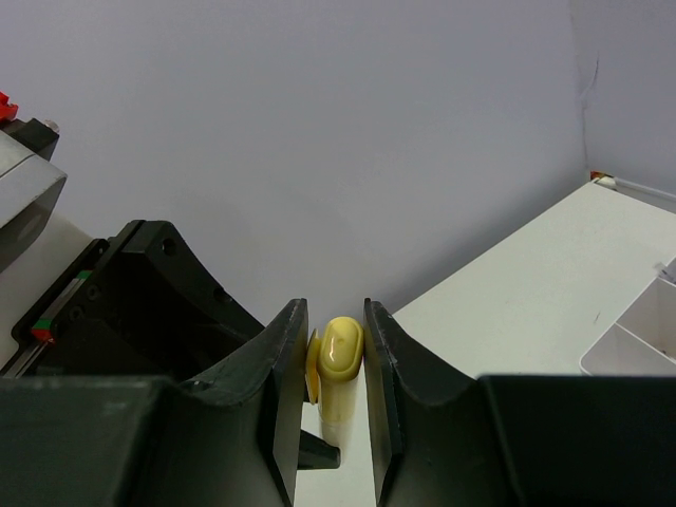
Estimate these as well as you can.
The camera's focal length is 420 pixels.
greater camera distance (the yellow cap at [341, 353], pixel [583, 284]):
pixel [583, 284]
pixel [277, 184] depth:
51.2 cm
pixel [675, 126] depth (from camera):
51.3 cm
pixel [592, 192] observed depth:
63.9 cm
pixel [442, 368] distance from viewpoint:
8.4 cm
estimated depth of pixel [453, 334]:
56.6 cm
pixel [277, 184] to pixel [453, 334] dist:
30.8 cm
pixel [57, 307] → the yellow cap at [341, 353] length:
9.7 cm
